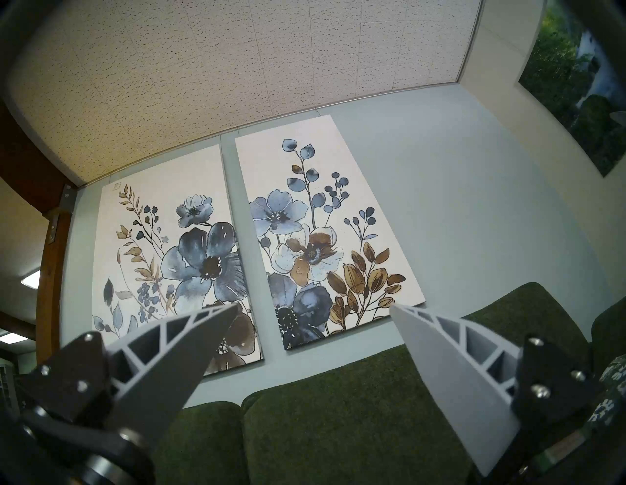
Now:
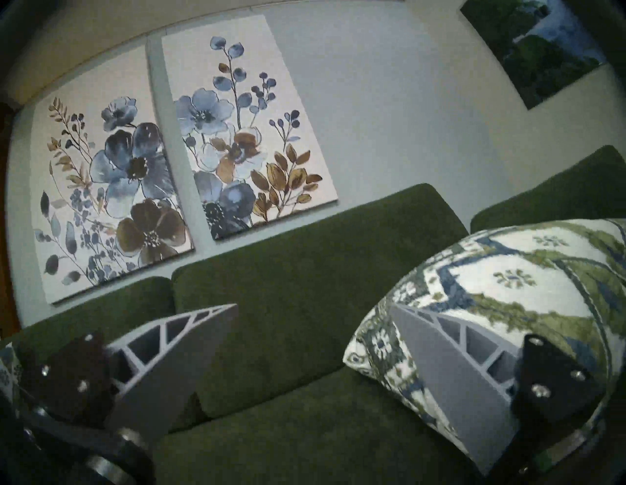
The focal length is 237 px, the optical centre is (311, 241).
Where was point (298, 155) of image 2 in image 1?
[377, 253]
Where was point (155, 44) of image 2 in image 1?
[229, 144]
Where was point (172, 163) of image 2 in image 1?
[245, 264]
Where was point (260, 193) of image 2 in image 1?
[337, 297]
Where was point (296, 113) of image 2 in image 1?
[371, 209]
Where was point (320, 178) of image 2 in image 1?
[403, 278]
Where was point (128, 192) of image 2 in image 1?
[199, 291]
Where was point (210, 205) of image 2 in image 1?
[283, 310]
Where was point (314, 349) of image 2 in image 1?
out of view
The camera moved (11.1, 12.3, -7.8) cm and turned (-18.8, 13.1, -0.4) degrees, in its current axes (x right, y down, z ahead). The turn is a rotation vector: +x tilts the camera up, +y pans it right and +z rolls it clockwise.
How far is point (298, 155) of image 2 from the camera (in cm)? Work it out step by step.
Same point in image 1: (377, 253)
Lens distortion: small
Without the rotation = (377, 253) rotated by (18.8, -13.1, 0.4) degrees = (322, 174)
Disparity in x = 322 - 298 = 24 px
Pixels from centre = 322 - 311 = 11 px
Depth = (focal length × move right - pixels from centre × move ahead) / disparity = (237 × 11.1 - 11 × (-7.8)) / 24 = (2630.7 - (-85.8)) / 24 = 2716.5 / 24 = 113.2 cm
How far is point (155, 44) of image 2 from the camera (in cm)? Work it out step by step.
Same point in image 1: (229, 144)
Lens distortion: too large to triangulate
Depth ≈ 109.7 cm
